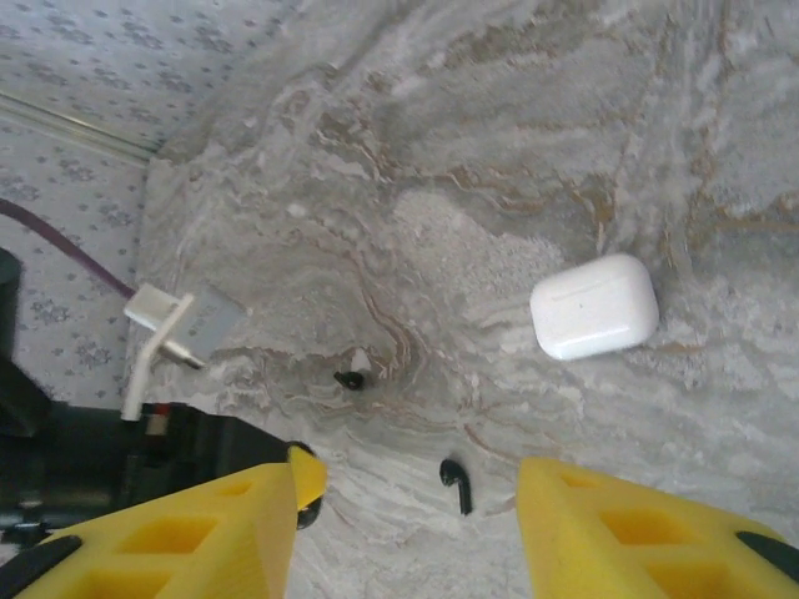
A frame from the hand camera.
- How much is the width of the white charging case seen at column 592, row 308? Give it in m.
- 0.058 m
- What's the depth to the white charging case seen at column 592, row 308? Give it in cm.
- 23.1 cm
